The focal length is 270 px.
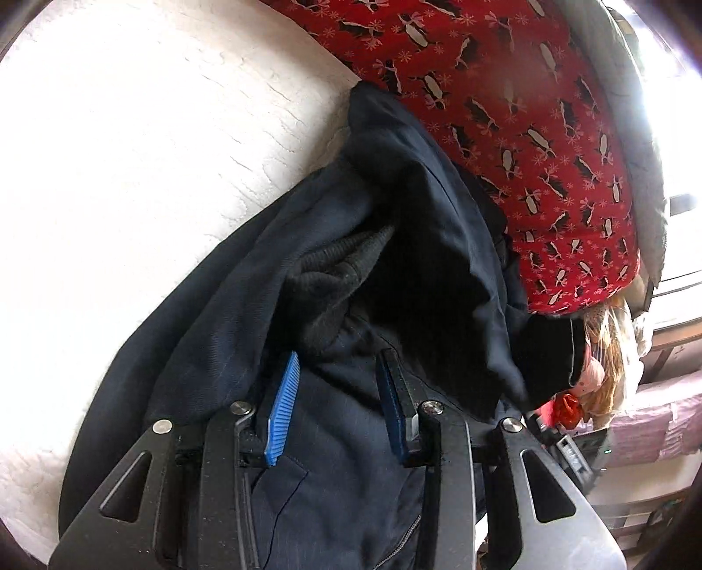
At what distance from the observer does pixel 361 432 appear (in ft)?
0.454

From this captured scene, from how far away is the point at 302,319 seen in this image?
11.8 cm

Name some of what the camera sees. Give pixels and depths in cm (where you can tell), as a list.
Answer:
- red cloth (504, 110): 25.6 cm
- black ribbed cuff (337, 259): 12.5 cm
- white textured cover (131, 154)

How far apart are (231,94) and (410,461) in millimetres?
230

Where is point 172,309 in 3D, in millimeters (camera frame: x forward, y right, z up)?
(109, -78, -11)

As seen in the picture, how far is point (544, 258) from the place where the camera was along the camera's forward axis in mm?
411

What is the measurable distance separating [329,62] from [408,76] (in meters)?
0.117

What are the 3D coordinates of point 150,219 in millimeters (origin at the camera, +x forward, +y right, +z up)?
(114, -99, 35)

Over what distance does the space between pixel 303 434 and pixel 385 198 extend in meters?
0.137

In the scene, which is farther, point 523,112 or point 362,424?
point 523,112

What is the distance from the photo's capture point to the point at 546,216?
34.7 cm

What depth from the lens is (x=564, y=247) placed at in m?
0.370

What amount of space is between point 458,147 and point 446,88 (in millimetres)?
92

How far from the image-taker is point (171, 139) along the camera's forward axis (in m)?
0.123

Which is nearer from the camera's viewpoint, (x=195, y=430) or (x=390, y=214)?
(x=195, y=430)

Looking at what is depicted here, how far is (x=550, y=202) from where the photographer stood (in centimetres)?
32.3

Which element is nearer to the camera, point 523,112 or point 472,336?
point 472,336

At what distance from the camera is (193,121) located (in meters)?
0.132
